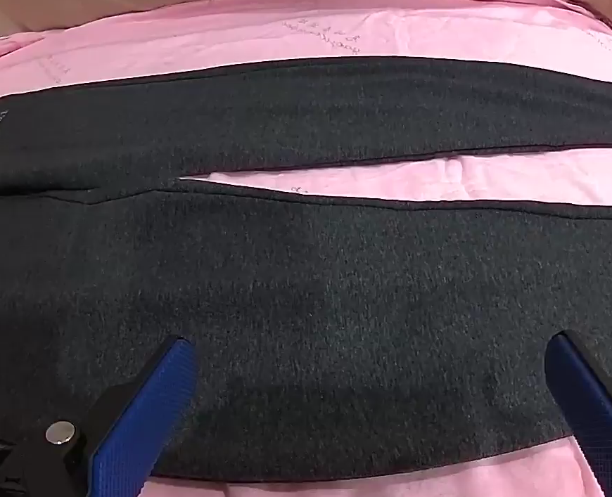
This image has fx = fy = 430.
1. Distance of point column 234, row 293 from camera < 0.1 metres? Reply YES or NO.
NO.
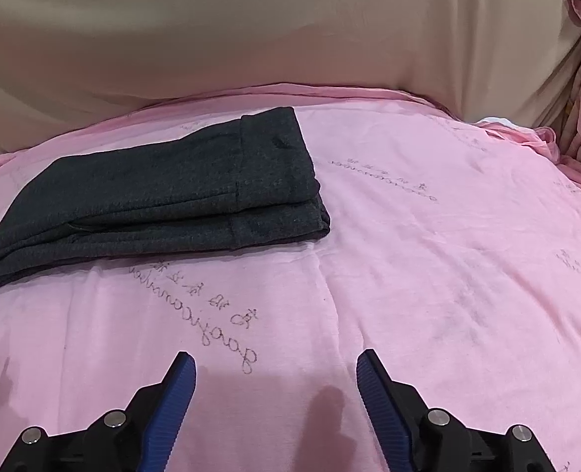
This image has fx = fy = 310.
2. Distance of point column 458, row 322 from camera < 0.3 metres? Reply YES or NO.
YES.
